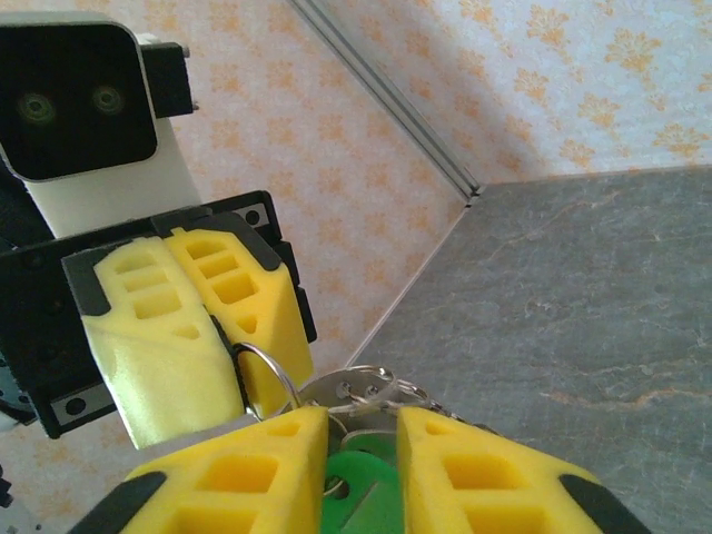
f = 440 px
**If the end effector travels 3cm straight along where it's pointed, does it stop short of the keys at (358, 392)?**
No

